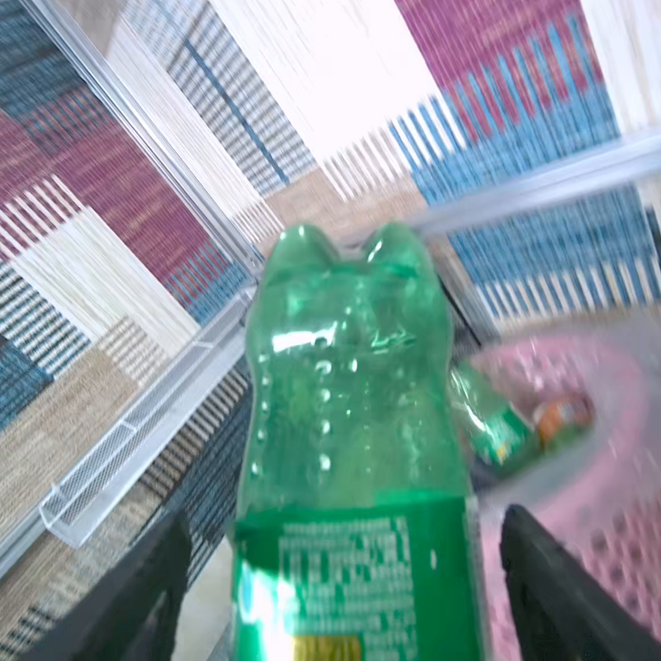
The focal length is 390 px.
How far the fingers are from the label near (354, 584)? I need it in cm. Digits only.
2

